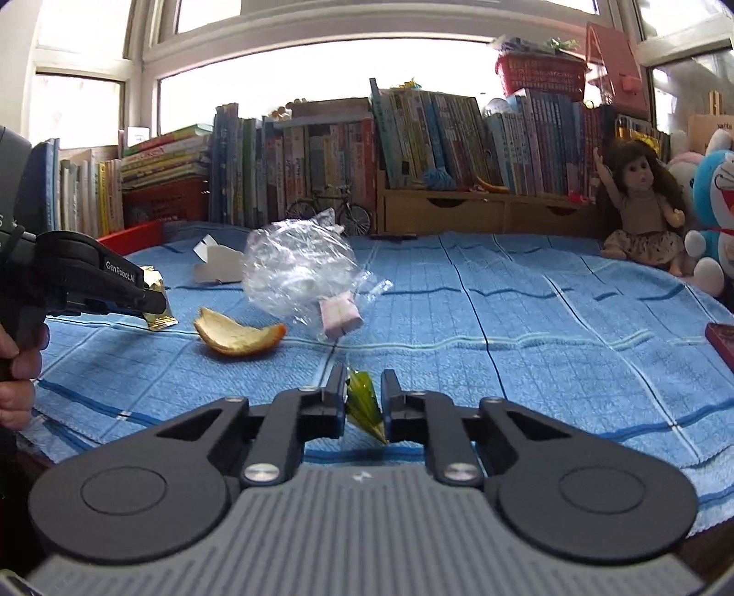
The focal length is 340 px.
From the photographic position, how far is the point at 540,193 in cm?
61.9

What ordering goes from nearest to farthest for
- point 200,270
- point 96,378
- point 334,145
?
point 96,378 < point 200,270 < point 334,145

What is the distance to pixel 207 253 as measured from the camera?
389mm

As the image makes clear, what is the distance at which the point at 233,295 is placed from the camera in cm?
34.5

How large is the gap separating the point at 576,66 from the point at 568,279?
56.1cm

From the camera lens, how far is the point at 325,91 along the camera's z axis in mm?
795

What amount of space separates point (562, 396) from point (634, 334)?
13.7cm

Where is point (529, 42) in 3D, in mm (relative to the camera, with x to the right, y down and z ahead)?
(366, -545, 529)

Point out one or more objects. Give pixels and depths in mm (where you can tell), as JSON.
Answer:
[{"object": "yellow-green wrapper", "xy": [363, 404], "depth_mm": 121}, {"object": "pink packet", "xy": [341, 314], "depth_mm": 238}, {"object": "orange peel", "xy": [236, 337], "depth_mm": 237}, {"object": "doll", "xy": [642, 211], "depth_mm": 461}, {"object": "clear plastic bag", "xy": [298, 271]}, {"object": "plush toy", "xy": [716, 206]}]

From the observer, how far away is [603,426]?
143mm

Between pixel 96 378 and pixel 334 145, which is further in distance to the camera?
pixel 334 145

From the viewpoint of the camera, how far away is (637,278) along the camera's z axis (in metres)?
0.36

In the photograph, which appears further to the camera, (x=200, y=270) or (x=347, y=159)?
(x=347, y=159)

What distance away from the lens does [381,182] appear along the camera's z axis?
2.157 ft

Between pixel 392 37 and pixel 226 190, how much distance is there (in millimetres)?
572

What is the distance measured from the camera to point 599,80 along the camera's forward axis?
0.56 metres

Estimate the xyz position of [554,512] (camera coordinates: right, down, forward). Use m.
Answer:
(0.032, 0.036, 0.041)

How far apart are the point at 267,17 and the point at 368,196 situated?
613mm
